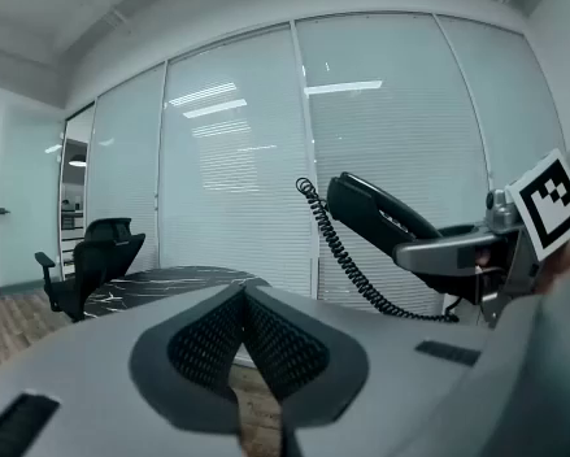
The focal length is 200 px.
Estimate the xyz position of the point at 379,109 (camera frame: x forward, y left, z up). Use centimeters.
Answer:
(101.3, -59.4, 67.1)

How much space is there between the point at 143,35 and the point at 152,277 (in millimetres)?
2464

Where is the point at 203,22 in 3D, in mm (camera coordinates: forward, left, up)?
(1044, 631, 1807)

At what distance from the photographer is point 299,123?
107.8 centimetres

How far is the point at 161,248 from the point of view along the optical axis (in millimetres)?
1268

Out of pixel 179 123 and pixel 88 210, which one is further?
pixel 88 210

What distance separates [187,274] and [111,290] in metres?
0.406

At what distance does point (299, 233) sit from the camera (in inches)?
44.86

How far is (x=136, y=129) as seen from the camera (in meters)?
1.211

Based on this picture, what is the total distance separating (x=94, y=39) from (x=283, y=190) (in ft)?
11.519

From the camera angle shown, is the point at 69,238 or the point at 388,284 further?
the point at 69,238

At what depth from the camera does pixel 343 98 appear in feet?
3.380

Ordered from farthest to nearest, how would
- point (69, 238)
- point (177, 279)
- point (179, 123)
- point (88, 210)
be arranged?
point (69, 238) → point (88, 210) → point (179, 123) → point (177, 279)

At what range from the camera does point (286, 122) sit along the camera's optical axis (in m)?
1.086

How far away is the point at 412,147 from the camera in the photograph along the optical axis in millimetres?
1017

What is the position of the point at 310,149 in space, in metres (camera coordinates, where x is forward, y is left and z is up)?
(1.077, -0.161, 0.444)

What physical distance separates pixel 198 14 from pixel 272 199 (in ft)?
6.263

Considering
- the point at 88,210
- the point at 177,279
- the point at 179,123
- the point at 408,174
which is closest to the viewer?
the point at 177,279

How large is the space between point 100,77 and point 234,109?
203.6cm

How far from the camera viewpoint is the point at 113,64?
1176 millimetres

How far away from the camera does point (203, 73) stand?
1106 mm

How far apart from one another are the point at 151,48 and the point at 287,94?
1.572 m

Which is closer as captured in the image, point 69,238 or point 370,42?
point 370,42
